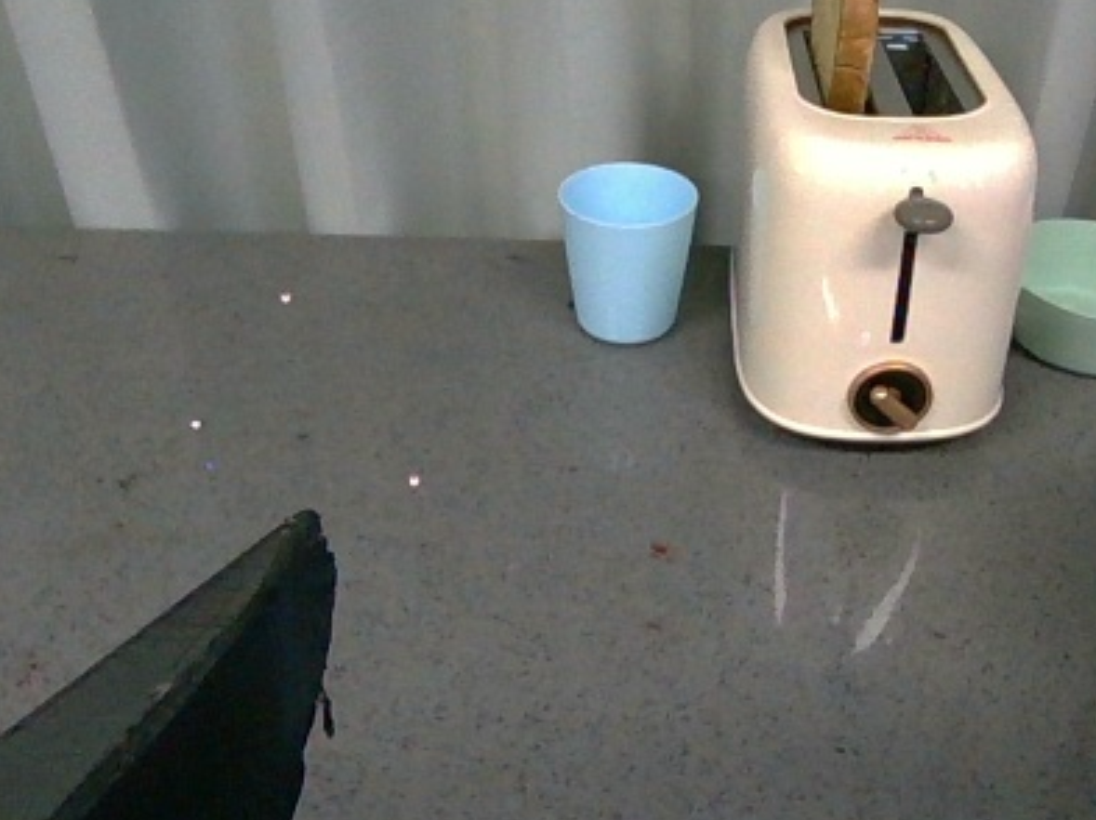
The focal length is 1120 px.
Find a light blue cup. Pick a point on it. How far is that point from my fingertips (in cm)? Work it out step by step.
Where the fingertips would meet: pixel (785, 554), depth ~ 10.2 cm
Light blue cup: pixel (637, 297), depth ~ 62.6 cm
Forward = object depth - fingertip depth = 62.6 - 10.2 = 52.4 cm
Right of the fingertips ~ -3.7 cm
Down from the fingertips ~ -3.4 cm
Distance = sqrt(forward**2 + right**2 + down**2) = sqrt(52.4**2 + (-3.7)**2 + (-3.4)**2) = 52.6 cm
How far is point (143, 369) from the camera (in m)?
0.613
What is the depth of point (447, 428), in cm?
57.5
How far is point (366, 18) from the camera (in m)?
0.677
